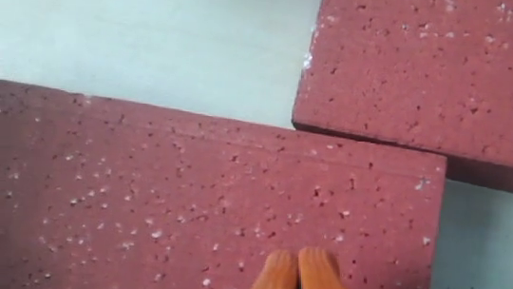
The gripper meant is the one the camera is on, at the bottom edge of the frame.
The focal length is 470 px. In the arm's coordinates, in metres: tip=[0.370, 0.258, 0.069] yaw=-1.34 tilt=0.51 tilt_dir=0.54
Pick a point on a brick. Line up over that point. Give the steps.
Brick: pixel (144, 213)
Going straight down, the gripper lands at: (315, 271)
Error right in the image ~ -0.060 m
Error up in the image ~ 0.018 m
Image right, in the arm's axes = (cos(yaw), sin(yaw)) = (cos(-1.34), sin(-1.34)) = (0.229, -0.973)
Image up, in the arm's axes = (-sin(yaw), cos(yaw)) = (0.973, 0.229)
Move = error right * image right + error up * image up = -0.060 * (0.229, -0.973) + 0.018 * (0.973, 0.229) = (0.004, 0.063) m
Target = tip + move = (0.370, 0.258) + (0.004, 0.063) = (0.374, 0.321) m
Distance to move = sqrt(0.004**2 + 0.063**2) = 0.063 m
Lined up before moving (within 0.02 m)? 0.063 >= 0.02, so no
